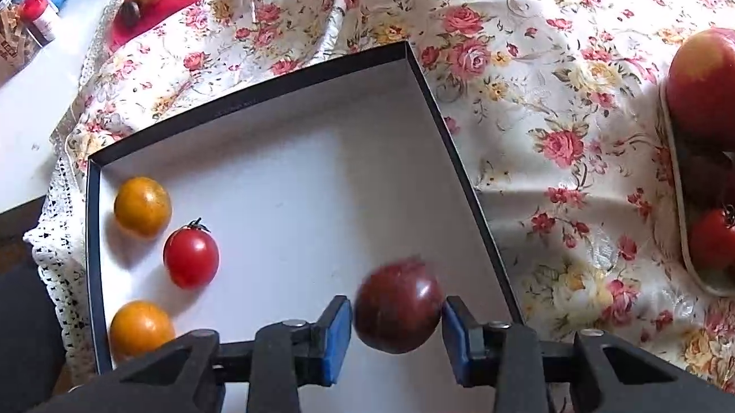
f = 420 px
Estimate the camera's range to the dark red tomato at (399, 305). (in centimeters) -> 12.2 cm.
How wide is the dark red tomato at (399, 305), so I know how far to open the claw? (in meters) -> 0.027 m.
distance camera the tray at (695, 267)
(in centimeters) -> 18.7 cm.
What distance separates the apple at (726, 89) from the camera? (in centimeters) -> 16.1 cm.
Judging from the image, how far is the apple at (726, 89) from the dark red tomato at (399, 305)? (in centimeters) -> 19.1 cm.
